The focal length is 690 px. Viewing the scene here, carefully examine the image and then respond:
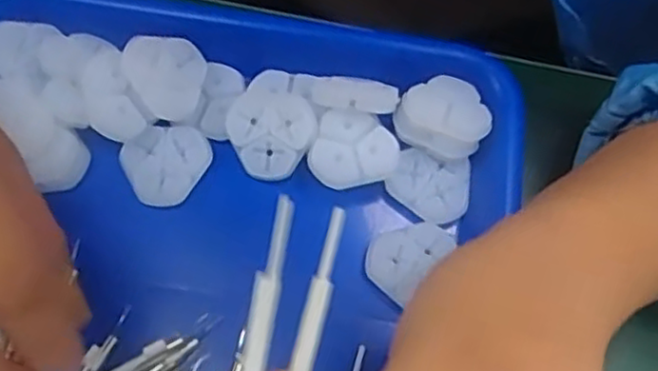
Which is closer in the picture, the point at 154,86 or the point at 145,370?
the point at 145,370

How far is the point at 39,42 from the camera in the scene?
11.77 inches

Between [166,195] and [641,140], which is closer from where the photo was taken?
[641,140]

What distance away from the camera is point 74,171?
0.289 meters

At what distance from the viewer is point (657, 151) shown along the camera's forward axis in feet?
0.791

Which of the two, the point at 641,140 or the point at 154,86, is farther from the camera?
the point at 154,86

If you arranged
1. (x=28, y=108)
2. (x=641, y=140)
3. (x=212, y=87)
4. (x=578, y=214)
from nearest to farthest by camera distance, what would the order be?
(x=578, y=214), (x=641, y=140), (x=28, y=108), (x=212, y=87)

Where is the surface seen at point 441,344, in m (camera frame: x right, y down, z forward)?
(0.028, 0.040, 0.171)

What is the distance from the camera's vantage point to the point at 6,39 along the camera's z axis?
0.295 metres

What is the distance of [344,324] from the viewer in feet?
0.903

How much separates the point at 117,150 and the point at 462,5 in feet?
0.592

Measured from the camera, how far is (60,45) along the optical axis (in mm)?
301

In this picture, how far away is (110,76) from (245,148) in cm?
6.3

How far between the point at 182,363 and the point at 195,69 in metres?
0.124

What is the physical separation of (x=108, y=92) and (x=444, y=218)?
14.9 centimetres

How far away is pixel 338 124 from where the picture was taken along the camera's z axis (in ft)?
0.960

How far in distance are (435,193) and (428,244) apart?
2.3cm

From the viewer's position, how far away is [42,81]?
0.950 feet

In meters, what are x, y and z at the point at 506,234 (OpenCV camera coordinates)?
(0.053, 0.015, 0.205)

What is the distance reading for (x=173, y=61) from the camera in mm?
294

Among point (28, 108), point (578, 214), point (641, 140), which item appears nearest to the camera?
point (578, 214)

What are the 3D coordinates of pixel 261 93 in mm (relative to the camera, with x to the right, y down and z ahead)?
(-30, -41, 308)

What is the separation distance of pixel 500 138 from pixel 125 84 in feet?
0.522
